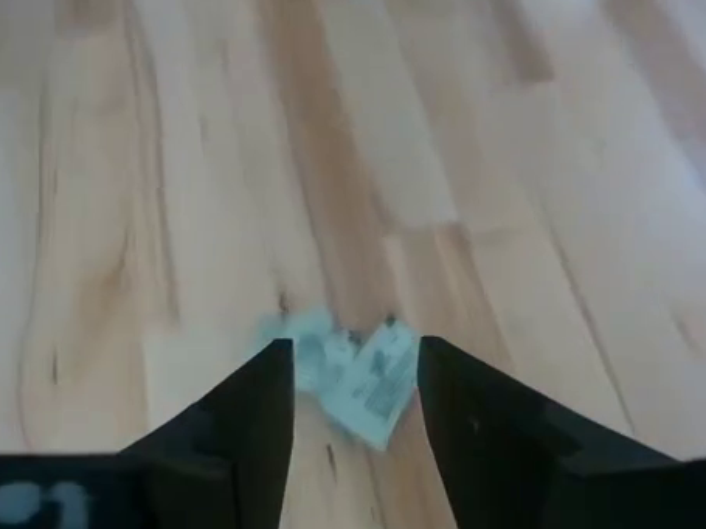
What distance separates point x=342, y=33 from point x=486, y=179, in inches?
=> Approximately 5.5 in.
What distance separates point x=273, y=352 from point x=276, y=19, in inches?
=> Approximately 12.0 in.
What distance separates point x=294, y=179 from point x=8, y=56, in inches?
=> Approximately 8.5 in.
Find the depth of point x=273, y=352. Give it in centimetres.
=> Close to 9.5 cm.
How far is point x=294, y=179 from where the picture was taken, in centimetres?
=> 28.7 cm from the camera.
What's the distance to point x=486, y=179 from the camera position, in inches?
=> 11.5 in from the camera.
